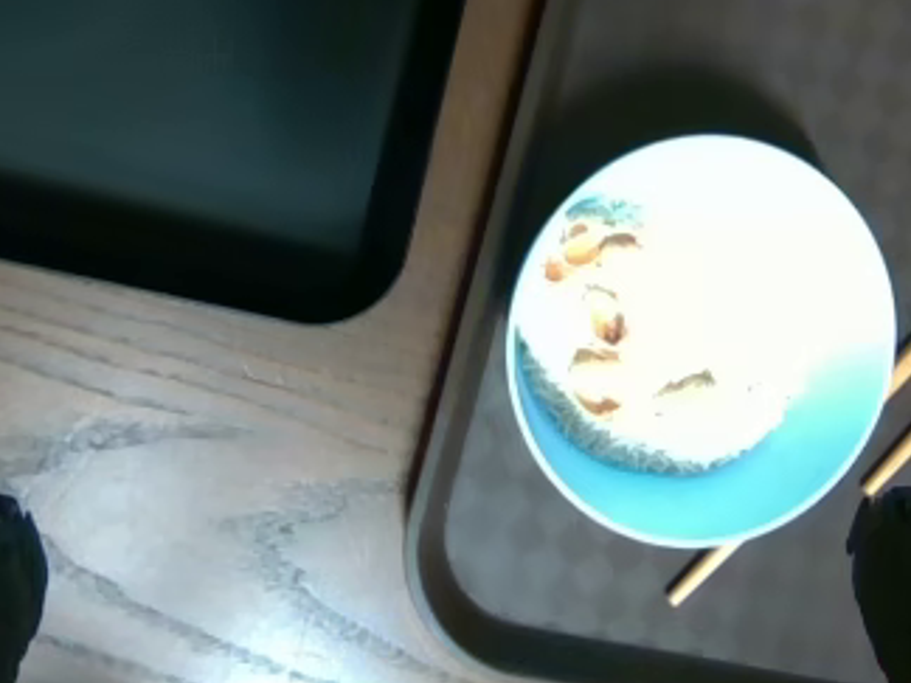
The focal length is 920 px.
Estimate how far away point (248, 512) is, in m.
0.295
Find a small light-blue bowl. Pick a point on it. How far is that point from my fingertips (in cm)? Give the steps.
Where the fingertips would meet: pixel (431, 544), depth ≈ 9.5 cm
Small light-blue bowl: pixel (811, 304), depth ≈ 29.2 cm
Forward = object depth − fingertip depth = 29.2 − 9.5 = 19.7 cm
Right of the fingertips ≈ 12.0 cm
Down from the fingertips ≈ -0.7 cm
Distance = √(forward² + right² + down²) = √(19.7² + 12.0² + (-0.7)²) = 23.1 cm
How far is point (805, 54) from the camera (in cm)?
31.5
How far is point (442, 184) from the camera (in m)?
0.298
